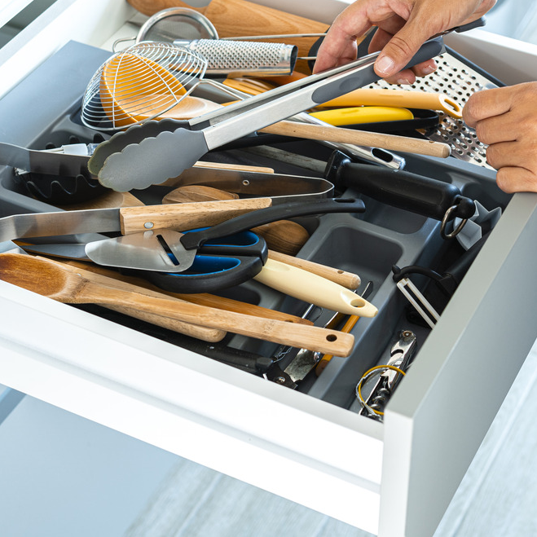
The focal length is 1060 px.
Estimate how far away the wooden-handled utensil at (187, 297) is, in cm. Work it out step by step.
Endpoints: (63, 262), (311, 324)
Real size ≈ 19.5 cm
Size in pixels = √((311 - 63)² + (324 - 262)²) = 256 px
Distance = focal length · real size / size in pixels = 1060 · 19.5 / 256 = 80.7 cm
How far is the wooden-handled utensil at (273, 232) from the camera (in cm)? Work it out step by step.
Endpoints: (169, 192), (361, 279)
Real size ≈ 17.6 cm
Size in pixels = √((361 - 169)² + (279 - 192)²) = 211 px
Distance = focal length · real size / size in pixels = 1060 · 17.6 / 211 = 88.4 cm
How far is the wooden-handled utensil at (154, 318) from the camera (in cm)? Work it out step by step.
Endpoints: (76, 269), (225, 334)
Real size ≈ 11.8 cm
Size in pixels = √((225 - 76)² + (334 - 269)²) = 163 px
Distance = focal length · real size / size in pixels = 1060 · 11.8 / 163 = 76.7 cm
